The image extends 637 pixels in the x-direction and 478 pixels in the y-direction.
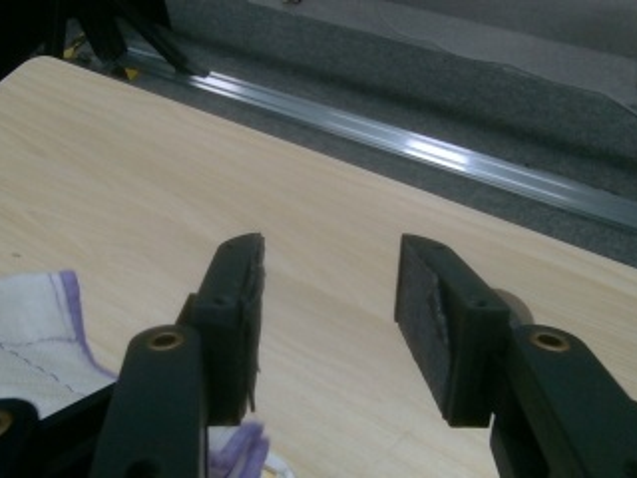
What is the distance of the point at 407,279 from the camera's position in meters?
0.10

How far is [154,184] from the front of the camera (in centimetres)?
37.7

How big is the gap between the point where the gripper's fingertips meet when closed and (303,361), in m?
0.20

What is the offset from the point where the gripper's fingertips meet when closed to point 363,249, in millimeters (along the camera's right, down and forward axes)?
(33, 2, 229)

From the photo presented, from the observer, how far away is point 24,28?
1197 millimetres

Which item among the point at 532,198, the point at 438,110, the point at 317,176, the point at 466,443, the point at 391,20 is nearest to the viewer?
the point at 466,443

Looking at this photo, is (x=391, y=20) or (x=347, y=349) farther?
(x=391, y=20)

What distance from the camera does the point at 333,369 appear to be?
296 mm

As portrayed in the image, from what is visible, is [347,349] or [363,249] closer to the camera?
[347,349]

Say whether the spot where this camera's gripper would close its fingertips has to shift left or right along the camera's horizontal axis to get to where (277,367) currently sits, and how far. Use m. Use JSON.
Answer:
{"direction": "left", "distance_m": 0.030}

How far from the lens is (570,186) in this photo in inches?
45.37

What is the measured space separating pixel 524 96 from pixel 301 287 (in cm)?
127.3

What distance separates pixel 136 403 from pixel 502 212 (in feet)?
3.90

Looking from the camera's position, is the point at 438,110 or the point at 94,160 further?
the point at 438,110

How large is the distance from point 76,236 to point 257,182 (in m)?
0.16

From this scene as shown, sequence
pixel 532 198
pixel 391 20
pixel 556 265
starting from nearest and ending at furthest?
pixel 556 265
pixel 532 198
pixel 391 20

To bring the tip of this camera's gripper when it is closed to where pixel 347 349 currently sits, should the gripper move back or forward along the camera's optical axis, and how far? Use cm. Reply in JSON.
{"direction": "forward", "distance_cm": 19.0}

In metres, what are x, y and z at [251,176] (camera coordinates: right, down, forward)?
(-0.059, -0.055, 0.380)

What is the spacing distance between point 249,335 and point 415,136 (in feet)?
3.99

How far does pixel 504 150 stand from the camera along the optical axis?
123.2 centimetres

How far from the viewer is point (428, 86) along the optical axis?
4.442 feet

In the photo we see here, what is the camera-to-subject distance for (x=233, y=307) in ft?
0.24

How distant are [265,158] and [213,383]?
0.33 metres

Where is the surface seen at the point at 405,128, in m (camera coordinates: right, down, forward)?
(0.248, -0.320, 1.272)

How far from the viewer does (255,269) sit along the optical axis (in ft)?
0.29

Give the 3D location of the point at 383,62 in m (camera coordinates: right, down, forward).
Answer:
(0.206, -0.569, 1.411)

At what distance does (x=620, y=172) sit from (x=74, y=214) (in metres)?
1.31
